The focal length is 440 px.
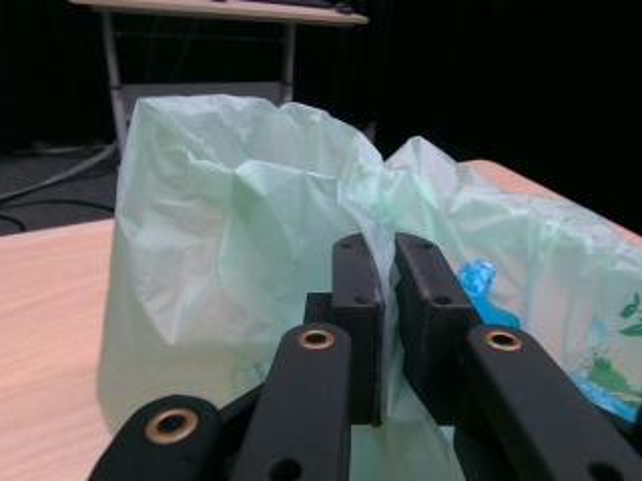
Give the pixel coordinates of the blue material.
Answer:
(474, 275)

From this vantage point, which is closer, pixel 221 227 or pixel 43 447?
pixel 221 227

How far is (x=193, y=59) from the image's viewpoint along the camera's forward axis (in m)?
2.221

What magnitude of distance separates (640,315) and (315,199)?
0.492 feet

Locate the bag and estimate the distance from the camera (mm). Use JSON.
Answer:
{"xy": [219, 231], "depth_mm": 147}

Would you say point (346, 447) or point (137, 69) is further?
point (137, 69)

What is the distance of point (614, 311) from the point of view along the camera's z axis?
0.588 feet

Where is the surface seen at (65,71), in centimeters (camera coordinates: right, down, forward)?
(-116.3, -77.4, 203.4)

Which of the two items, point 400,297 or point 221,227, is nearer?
point 400,297

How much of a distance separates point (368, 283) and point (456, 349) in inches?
0.84

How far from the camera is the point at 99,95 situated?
2.150m

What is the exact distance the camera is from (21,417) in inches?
10.52

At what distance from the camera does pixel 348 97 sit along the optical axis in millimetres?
2792

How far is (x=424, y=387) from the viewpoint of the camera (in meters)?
0.082

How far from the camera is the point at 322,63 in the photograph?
2.601 meters

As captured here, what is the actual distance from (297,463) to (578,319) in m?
0.173

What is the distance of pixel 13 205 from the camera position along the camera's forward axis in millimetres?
1720

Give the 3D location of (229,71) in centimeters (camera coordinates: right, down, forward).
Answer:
(-48.1, -90.1, 233.6)

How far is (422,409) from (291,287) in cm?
6.4
